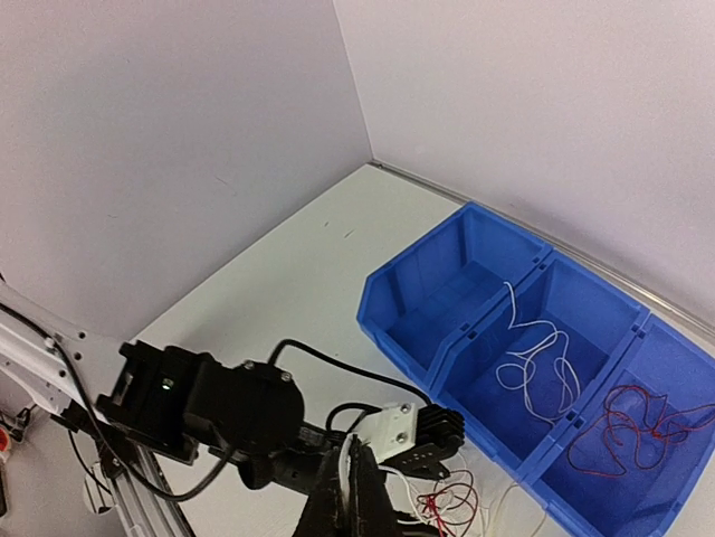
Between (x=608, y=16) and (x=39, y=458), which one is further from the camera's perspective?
(x=39, y=458)

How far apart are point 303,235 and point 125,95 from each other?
1.415 ft

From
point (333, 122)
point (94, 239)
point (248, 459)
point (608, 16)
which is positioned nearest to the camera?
point (248, 459)

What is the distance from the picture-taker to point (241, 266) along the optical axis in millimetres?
751

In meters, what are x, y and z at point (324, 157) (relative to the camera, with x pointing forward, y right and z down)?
(0.837, -0.057, -0.251)

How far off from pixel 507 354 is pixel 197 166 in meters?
0.60

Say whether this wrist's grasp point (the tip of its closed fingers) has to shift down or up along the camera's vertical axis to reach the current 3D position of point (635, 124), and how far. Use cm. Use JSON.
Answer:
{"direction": "up", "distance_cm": 24.0}

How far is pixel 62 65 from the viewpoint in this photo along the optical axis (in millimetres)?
407

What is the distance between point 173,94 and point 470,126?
0.52m

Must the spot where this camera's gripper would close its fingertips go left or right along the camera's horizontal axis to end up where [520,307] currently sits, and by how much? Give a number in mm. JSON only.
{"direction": "right", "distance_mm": 211}

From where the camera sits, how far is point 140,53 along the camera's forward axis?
48.3 cm

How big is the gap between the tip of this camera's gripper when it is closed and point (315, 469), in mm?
190

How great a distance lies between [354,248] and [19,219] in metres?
0.60

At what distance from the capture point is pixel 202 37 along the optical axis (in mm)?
538

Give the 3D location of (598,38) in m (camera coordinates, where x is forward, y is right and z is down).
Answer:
(0.347, 0.308, -0.285)

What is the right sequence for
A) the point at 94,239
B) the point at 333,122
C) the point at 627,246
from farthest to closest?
the point at 333,122 → the point at 94,239 → the point at 627,246

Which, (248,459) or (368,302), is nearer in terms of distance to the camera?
(248,459)

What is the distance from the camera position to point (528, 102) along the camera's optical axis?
500mm

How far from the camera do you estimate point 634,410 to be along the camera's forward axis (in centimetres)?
38.0

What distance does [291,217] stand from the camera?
0.82 metres

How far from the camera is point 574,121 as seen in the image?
457mm

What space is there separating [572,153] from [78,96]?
0.76 m

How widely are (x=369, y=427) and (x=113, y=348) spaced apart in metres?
0.20

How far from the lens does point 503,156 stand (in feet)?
2.00

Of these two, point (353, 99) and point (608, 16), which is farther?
point (353, 99)

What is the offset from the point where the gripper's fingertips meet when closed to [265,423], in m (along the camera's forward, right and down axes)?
(0.110, -0.047, 0.035)

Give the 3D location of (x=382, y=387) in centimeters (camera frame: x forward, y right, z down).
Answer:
(51.1, 4.5, 16.2)
